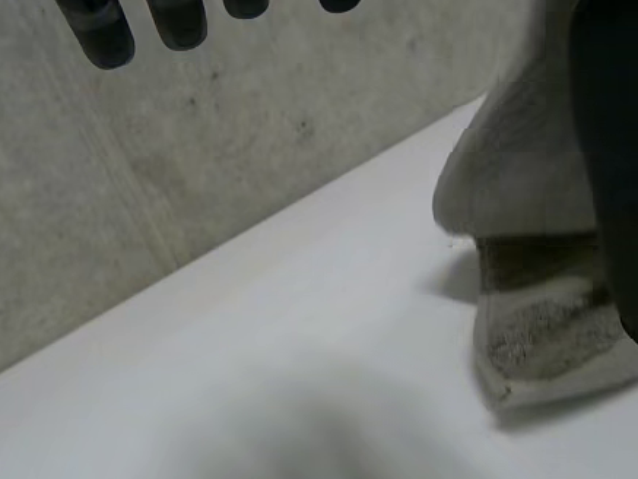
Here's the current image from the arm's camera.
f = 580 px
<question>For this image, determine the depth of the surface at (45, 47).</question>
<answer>I'd estimate 54.5 centimetres.</answer>
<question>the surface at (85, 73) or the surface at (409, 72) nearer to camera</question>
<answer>The surface at (85, 73), by the look of it.</answer>
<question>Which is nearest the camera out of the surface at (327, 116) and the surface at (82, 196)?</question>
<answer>Looks like the surface at (82, 196).</answer>
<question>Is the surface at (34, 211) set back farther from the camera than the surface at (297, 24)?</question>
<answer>no</answer>
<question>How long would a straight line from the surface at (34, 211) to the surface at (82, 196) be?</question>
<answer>Straight line: 4.4 centimetres.</answer>
